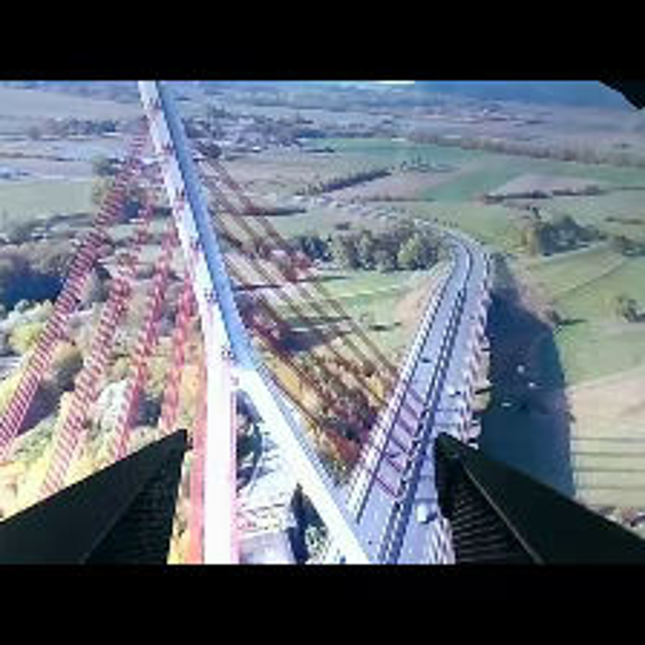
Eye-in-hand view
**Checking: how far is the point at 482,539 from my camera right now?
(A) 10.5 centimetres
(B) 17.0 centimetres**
(A)

